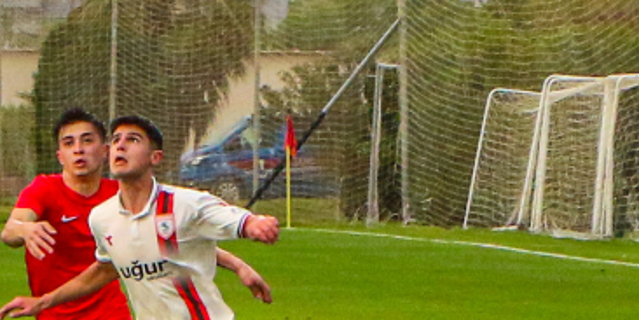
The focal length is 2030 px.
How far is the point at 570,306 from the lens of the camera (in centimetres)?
1923

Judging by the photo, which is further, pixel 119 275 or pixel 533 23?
pixel 533 23

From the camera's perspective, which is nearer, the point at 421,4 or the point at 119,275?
the point at 119,275

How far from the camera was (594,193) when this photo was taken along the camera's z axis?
29.5m

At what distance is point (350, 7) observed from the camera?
34163 millimetres

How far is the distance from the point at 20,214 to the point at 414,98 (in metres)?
22.9

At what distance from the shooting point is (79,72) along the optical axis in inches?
1499

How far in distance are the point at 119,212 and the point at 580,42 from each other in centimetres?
2410

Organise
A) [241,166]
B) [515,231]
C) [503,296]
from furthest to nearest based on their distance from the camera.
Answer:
[241,166] > [515,231] > [503,296]

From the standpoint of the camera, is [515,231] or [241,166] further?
[241,166]

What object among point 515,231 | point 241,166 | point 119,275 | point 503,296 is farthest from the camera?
point 241,166

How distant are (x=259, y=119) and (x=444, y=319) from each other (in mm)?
16791

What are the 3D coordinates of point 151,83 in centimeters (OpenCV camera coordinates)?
(-308, -140, 3703)

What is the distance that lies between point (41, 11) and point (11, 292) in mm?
20558

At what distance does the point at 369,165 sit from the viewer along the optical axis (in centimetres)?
3258

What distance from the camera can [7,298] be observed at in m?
19.9

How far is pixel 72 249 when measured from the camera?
910 centimetres

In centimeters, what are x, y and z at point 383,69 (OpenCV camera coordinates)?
(101, -144, 3222)

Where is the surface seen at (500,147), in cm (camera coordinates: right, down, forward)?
(280, -19, 3146)

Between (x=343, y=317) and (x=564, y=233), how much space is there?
11.8m

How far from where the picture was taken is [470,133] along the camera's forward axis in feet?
104

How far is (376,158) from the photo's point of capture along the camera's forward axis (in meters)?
31.8

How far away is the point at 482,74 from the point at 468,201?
2.10 m
